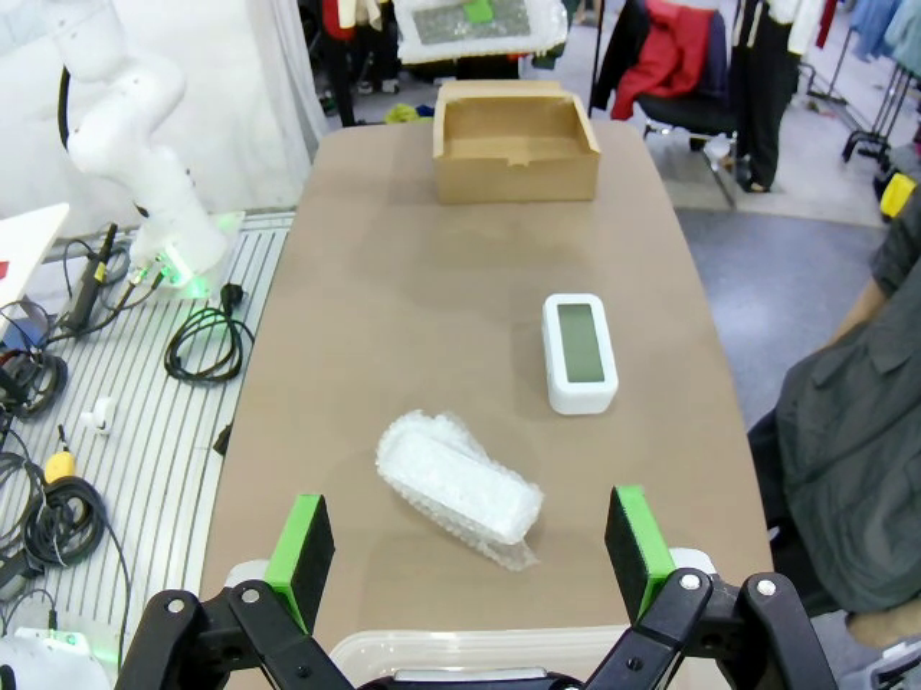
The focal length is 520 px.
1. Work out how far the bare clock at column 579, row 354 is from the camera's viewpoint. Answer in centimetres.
55.8
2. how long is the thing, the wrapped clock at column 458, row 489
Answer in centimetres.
15.6
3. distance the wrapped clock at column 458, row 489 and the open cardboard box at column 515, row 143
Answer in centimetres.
65.8
